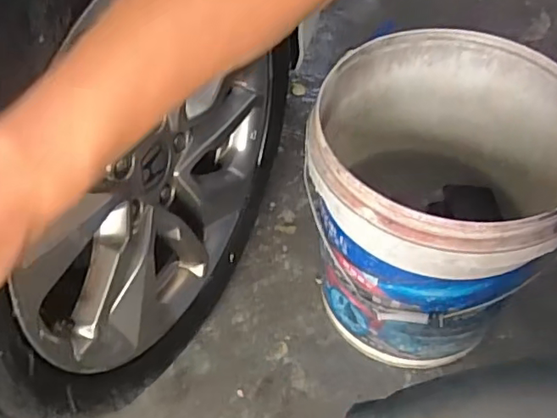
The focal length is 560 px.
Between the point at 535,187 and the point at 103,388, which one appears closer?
the point at 103,388

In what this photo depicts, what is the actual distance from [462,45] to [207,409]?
0.575 meters

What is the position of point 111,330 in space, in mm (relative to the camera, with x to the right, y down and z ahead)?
(-190, 138, 641)

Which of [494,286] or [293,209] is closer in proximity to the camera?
[494,286]

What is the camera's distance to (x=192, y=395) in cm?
76.6

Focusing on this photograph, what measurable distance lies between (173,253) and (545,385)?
0.474m

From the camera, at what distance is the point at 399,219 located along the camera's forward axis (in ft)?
1.743

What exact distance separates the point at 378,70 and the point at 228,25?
46.2cm

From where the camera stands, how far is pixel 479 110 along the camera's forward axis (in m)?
0.740

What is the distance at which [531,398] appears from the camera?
1.521 ft

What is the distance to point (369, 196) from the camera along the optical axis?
21.00 inches

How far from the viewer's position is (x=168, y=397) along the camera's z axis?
77.1 centimetres

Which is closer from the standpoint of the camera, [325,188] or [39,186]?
[39,186]

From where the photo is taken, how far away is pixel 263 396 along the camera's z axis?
0.777 metres

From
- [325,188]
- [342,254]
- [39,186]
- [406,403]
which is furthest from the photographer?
[342,254]

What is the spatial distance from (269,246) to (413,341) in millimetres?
300

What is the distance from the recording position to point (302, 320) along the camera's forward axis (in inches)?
33.21

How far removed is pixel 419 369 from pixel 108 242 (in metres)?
0.462

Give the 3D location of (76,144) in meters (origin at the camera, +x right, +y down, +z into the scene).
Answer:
(-0.103, -0.033, 0.292)

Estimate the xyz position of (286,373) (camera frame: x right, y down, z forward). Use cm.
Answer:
(1.2, 23.4, 79.5)

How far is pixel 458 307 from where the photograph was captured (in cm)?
62.9

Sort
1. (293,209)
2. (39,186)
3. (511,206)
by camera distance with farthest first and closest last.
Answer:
1. (293,209)
2. (511,206)
3. (39,186)

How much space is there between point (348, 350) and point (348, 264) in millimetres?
202
